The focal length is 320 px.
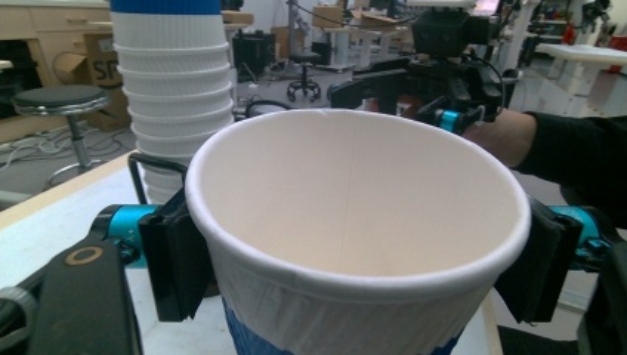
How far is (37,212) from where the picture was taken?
0.388m

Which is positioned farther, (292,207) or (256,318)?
(292,207)

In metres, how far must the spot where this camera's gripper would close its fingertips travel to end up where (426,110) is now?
0.138

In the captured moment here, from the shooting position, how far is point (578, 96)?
8.199ft

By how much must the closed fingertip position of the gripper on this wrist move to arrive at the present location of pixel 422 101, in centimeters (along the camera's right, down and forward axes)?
(8.4, -7.1, 16.3)

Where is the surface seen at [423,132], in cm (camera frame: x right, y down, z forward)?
(3.2, -1.3, 9.3)

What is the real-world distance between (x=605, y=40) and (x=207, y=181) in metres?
4.473

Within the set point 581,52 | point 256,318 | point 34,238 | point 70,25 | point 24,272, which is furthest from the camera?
point 581,52

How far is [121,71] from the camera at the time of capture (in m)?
0.217

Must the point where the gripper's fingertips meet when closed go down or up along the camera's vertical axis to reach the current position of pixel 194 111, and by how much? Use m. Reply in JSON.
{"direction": "up", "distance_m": 0.052}

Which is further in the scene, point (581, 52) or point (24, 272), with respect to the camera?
point (581, 52)

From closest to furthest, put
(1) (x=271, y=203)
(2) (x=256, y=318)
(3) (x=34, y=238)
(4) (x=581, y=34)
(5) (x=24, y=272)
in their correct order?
1. (2) (x=256, y=318)
2. (1) (x=271, y=203)
3. (5) (x=24, y=272)
4. (3) (x=34, y=238)
5. (4) (x=581, y=34)

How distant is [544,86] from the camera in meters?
2.990

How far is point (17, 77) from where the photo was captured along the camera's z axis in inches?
81.05

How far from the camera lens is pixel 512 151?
31.5 centimetres

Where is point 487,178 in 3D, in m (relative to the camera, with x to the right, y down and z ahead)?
(0.042, 0.001, 0.077)

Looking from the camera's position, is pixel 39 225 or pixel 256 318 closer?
pixel 256 318

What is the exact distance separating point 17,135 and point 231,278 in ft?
9.342

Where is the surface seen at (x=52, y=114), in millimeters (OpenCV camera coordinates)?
(-975, -230, 1191)

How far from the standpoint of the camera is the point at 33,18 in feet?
6.751

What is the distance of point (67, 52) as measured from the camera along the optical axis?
2212 millimetres

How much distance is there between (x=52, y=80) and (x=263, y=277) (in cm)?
284.6

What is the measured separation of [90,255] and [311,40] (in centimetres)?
428.5

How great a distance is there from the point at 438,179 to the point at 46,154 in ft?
8.135

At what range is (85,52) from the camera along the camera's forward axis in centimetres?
208.6

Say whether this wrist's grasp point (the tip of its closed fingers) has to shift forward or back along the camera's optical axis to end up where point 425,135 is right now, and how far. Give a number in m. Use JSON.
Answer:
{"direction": "back", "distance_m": 0.020}

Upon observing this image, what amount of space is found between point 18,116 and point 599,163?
9.463 ft
